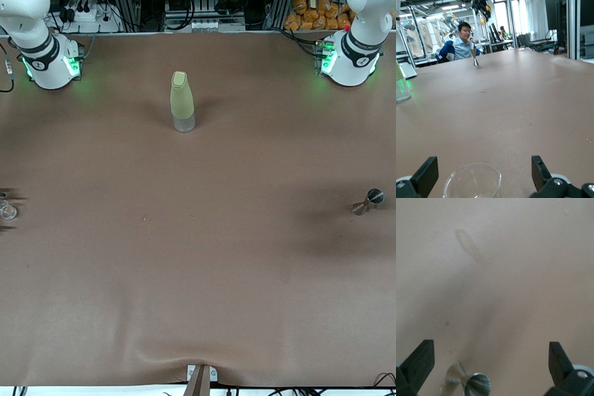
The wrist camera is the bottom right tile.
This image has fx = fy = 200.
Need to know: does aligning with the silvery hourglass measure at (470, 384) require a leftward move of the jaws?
Yep.
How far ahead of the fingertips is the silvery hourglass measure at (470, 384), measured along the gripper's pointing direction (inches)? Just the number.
5.8
